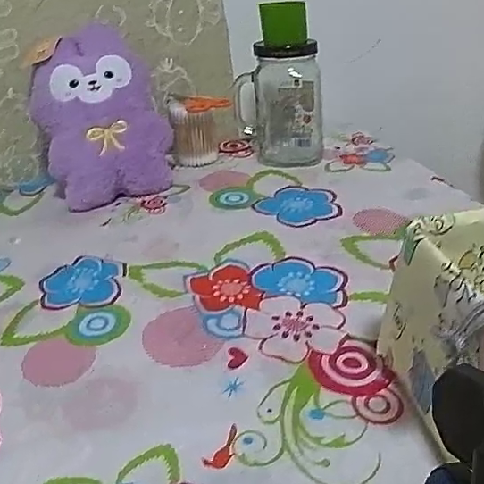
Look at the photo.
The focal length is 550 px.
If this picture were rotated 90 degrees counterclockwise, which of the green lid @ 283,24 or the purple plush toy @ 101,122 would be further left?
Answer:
the green lid
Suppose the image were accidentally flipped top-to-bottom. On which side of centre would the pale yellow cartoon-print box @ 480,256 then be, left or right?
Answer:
right
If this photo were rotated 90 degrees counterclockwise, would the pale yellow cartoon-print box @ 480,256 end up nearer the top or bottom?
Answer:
top
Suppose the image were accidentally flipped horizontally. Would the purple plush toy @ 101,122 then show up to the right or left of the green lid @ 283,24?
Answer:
right
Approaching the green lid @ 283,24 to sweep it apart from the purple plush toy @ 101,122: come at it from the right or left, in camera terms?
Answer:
left
